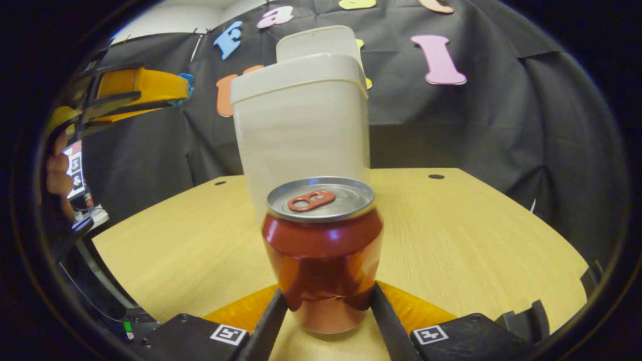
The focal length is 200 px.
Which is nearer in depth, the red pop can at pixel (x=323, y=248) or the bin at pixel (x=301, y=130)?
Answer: the red pop can
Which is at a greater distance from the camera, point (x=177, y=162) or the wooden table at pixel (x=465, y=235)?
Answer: point (x=177, y=162)
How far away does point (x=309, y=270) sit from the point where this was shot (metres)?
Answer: 0.081 m
